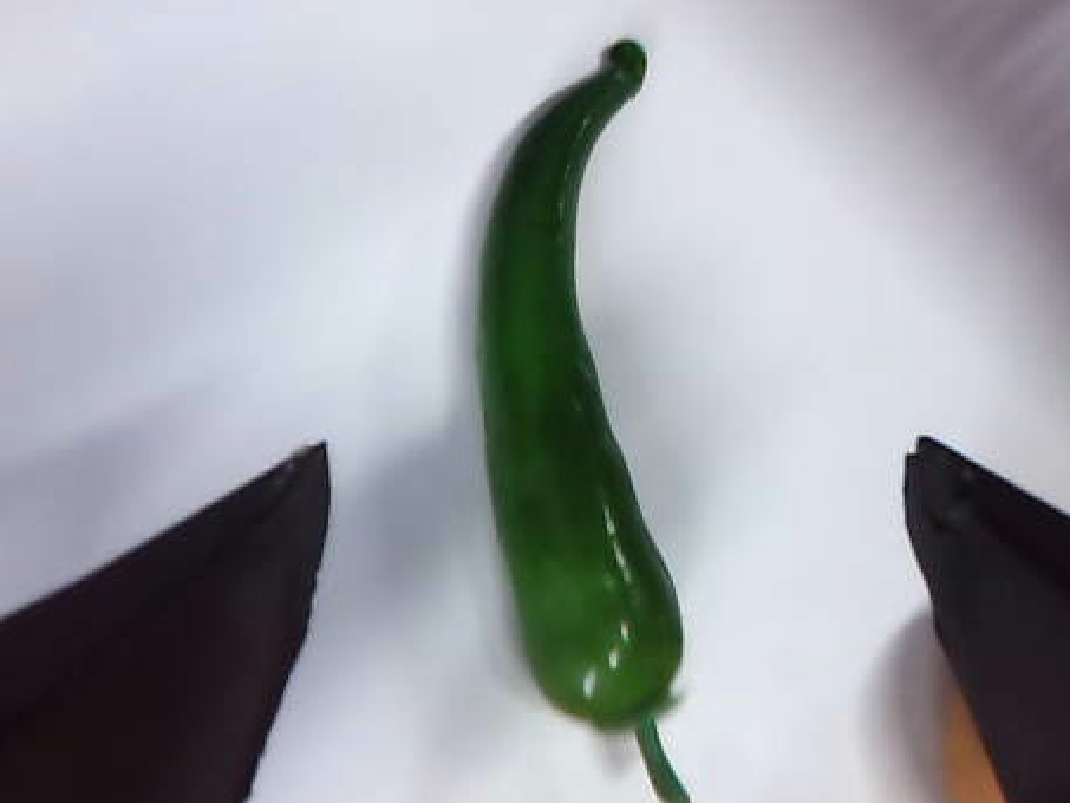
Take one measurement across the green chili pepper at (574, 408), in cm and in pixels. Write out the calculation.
True span ≈ 14.3 cm
Edges: (554, 97), (595, 729)
Span in pixels = √((595 − 554)² + (729 − 97)²) = 633 px
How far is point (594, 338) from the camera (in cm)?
26.1
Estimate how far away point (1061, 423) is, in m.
0.28
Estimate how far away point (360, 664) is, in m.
0.23
